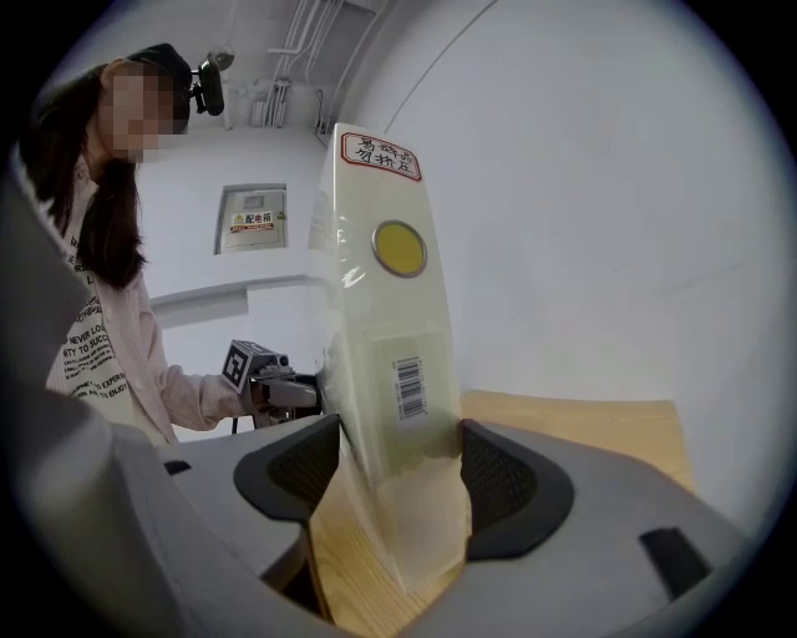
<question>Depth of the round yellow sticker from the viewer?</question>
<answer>0.098m</answer>
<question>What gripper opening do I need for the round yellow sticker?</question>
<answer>0.034m</answer>
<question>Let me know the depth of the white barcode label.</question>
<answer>0.095m</answer>
